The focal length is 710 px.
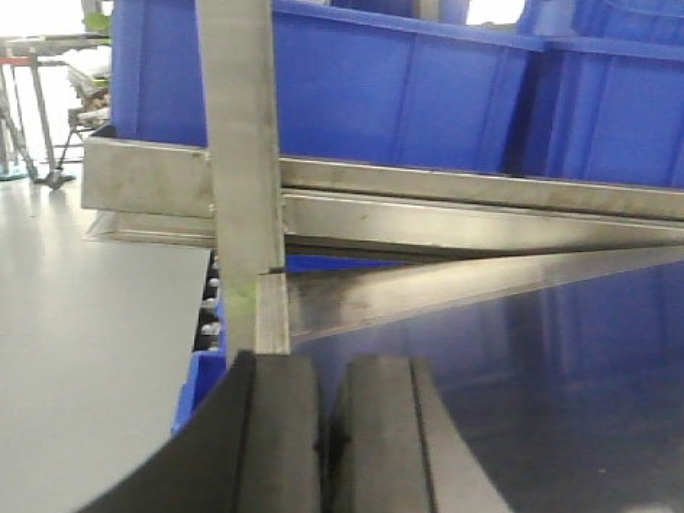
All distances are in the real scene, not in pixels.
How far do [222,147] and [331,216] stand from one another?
0.120 m

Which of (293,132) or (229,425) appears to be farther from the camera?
(293,132)

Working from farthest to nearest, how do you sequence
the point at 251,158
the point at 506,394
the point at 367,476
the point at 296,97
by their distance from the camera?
the point at 296,97
the point at 251,158
the point at 506,394
the point at 367,476

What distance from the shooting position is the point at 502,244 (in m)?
0.711

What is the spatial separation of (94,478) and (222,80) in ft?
3.635

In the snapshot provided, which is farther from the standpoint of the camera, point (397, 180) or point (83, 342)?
point (83, 342)

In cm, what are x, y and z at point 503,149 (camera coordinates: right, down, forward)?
(18.1, -12.0, 81.7)

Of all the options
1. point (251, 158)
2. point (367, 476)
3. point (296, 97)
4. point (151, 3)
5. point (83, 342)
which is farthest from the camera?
point (83, 342)

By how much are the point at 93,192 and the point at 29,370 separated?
1.344m

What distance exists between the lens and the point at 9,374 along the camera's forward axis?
1.814m

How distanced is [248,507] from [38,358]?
200.6 centimetres

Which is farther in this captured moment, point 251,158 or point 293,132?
point 293,132

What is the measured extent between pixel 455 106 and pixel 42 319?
175.5 cm

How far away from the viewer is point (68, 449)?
1.494 m

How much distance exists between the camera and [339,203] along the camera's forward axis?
2.176 feet

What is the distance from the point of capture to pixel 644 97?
748 millimetres

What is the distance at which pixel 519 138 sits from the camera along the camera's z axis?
84.8cm

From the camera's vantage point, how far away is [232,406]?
98 mm

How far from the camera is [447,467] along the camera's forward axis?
8.7cm

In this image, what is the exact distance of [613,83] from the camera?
73.8cm

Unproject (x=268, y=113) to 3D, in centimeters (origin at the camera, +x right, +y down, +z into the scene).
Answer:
(-6.4, -12.4, 61.8)

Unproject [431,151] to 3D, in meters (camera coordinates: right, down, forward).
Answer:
(0.098, -0.117, 0.800)

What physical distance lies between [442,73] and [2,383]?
1.477 meters
